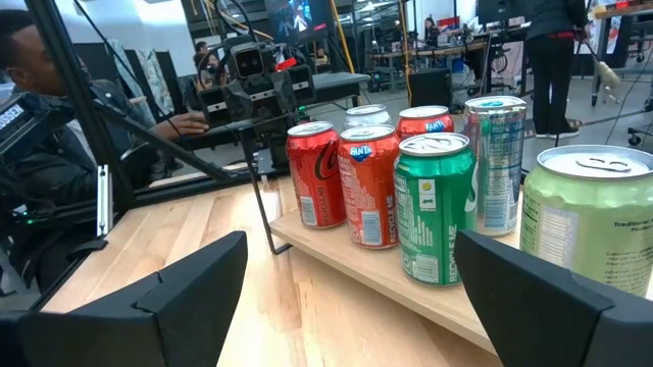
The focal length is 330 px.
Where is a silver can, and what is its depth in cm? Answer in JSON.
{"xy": [495, 113], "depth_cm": 29.7}
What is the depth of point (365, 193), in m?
0.329
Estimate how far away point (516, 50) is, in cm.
367.1
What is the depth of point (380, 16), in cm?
410.0
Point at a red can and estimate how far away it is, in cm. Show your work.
Location: (311, 144)
Edges: (310, 122), (320, 227)
Span in pixels = sqrt((320 - 310)^2 + (227 - 122)^2) = 105 px
Real span: about 12.7 cm
Depth = focal length * real span / span in pixels = 330 * 12.7 / 105 = 39.9 cm
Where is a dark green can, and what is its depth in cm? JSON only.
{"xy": [436, 166], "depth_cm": 24.8}
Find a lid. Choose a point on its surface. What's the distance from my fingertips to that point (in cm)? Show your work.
Where the fingertips would meet: pixel (358, 241), depth: about 10.9 cm
Lid: pixel (434, 144), depth: about 25.9 cm
Forward = object depth - fingertip depth = 25.9 - 10.9 = 15.0 cm
Right of the fingertips: about 7.4 cm
Down from the fingertips: about -5.1 cm
Distance = sqrt(forward^2 + right^2 + down^2) = sqrt(15.0^2 + 7.4^2 + (-5.1)^2) = 17.5 cm
